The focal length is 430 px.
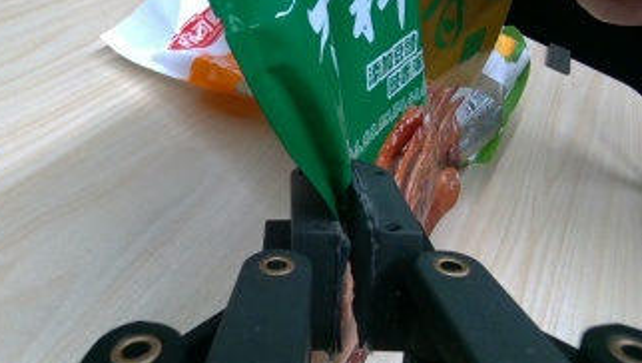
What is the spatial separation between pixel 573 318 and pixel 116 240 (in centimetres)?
22.1

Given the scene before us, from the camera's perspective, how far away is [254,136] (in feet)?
0.801

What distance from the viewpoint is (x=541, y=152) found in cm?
30.3

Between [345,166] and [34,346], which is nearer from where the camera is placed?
[345,166]

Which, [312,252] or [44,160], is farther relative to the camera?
[44,160]

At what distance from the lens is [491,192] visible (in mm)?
265

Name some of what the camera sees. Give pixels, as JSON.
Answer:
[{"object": "bag", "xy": [329, 40]}]

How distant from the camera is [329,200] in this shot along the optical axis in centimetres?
9.4

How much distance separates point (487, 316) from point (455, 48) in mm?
140

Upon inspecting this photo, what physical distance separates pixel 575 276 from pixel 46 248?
0.259m

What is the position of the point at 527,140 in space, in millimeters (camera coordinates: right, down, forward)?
(143, -29, 308)

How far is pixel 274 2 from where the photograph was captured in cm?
7.1

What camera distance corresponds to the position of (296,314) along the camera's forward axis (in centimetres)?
6.1

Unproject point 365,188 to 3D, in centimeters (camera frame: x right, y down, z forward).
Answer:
(1.0, 0.1, 9.6)

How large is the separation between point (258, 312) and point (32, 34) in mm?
275

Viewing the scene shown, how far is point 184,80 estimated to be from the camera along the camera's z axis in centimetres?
25.9

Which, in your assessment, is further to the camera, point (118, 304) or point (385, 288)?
point (118, 304)

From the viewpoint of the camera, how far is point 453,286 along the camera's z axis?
6.9 cm
